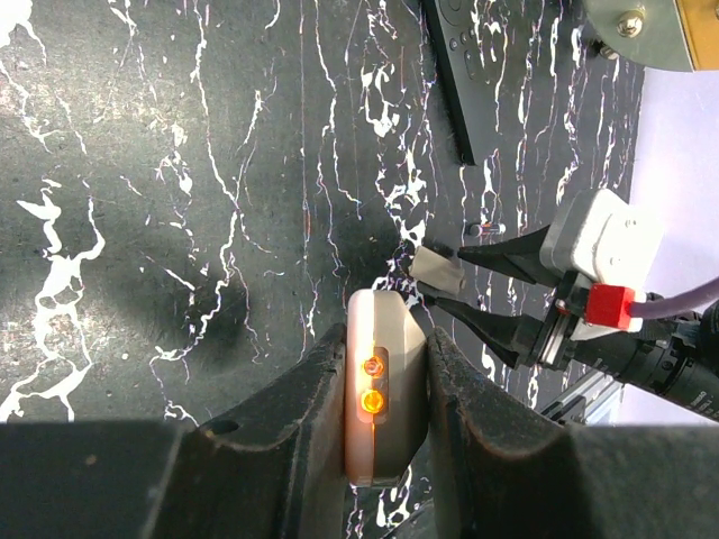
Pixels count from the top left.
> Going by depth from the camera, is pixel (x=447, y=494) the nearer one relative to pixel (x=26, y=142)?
yep
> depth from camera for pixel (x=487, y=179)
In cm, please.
40.6 centimetres
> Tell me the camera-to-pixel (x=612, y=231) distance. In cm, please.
21.1 centimetres
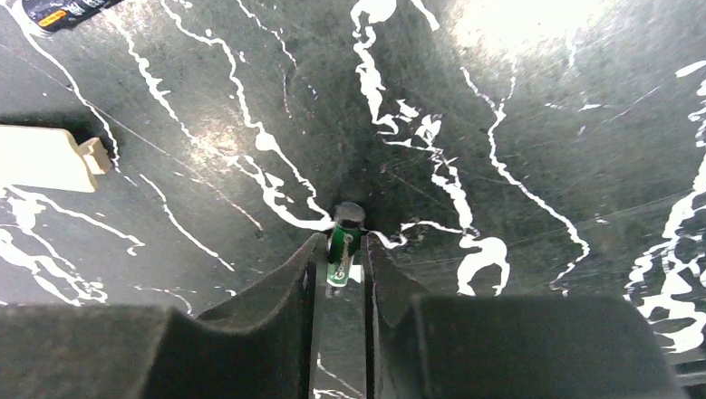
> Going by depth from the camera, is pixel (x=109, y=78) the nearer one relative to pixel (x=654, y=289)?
yep
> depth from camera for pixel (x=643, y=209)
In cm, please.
13.1 centimetres
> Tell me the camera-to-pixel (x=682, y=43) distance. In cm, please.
10.0 centimetres
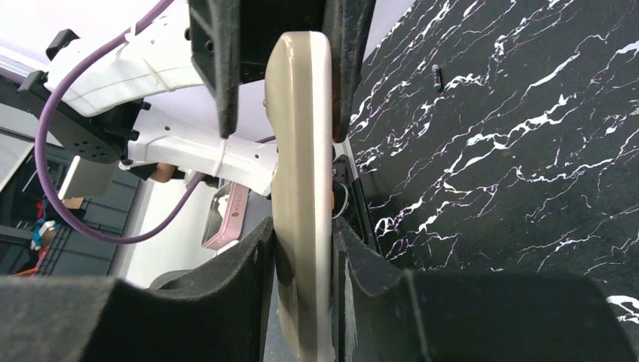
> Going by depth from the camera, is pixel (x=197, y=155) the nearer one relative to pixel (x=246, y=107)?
yep
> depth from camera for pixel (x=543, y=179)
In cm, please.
31.8 centimetres
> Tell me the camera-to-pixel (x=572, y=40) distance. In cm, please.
34.2 centimetres
